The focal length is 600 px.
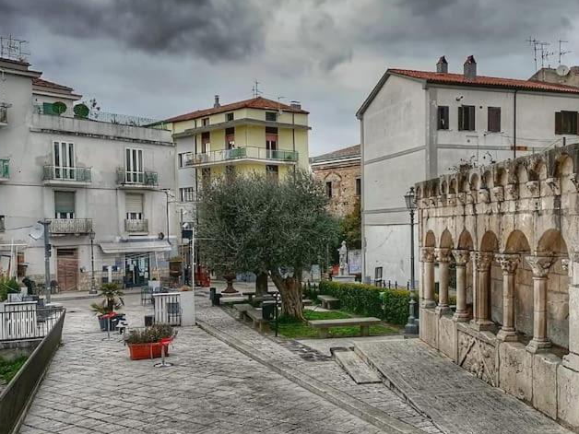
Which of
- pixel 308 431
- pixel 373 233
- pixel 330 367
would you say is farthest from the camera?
pixel 373 233

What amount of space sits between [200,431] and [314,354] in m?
6.51

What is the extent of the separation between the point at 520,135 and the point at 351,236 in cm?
1750

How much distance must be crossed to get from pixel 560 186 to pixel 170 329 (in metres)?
10.7

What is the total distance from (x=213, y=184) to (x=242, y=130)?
24.0 m

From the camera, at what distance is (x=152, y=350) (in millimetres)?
15399

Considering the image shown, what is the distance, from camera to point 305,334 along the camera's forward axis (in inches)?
739

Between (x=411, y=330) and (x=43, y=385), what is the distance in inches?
378

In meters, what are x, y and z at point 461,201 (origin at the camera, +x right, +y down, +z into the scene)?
(3.53, -0.32, 12.27)

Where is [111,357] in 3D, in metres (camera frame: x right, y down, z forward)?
(-4.66, 3.67, 15.79)

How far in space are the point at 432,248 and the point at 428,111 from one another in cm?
1474

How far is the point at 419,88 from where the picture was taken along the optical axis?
2837cm

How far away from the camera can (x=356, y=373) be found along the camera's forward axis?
12442 millimetres

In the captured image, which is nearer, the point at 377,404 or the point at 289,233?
the point at 377,404

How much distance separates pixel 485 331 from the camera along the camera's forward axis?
11.5 m

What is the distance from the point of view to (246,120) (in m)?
46.1

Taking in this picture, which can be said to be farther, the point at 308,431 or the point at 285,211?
the point at 285,211

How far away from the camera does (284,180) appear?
23845 mm

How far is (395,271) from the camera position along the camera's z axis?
98.8 feet

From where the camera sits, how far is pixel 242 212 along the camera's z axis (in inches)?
820

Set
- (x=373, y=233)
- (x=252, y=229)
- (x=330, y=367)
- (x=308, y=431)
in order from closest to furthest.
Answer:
(x=308, y=431), (x=330, y=367), (x=252, y=229), (x=373, y=233)

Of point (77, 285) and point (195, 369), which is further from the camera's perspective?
point (77, 285)

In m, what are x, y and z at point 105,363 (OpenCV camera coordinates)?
(-4.55, 3.64, 14.95)
